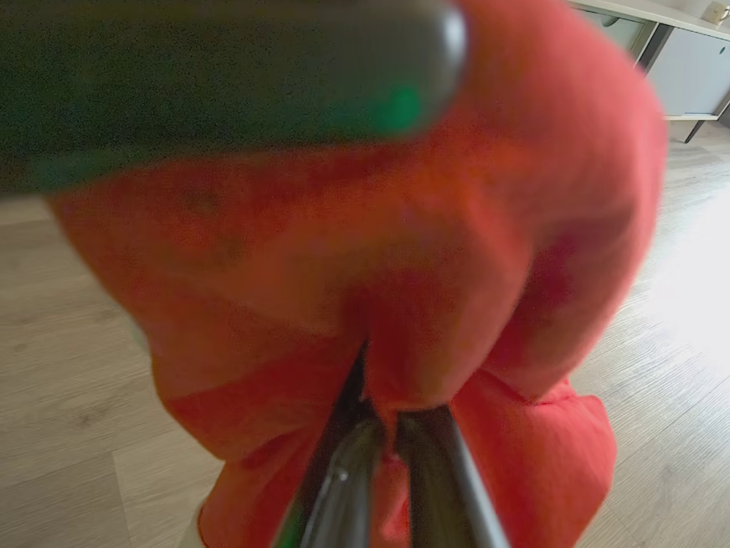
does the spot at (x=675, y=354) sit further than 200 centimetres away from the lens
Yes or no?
No.

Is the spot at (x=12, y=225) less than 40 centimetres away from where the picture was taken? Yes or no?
No.

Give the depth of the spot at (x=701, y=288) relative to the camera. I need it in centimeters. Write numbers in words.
One hundred twelve centimetres.

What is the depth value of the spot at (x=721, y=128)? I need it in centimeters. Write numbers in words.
Two hundred forty-four centimetres.

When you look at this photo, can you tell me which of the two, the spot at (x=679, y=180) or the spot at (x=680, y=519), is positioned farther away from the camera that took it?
The spot at (x=679, y=180).

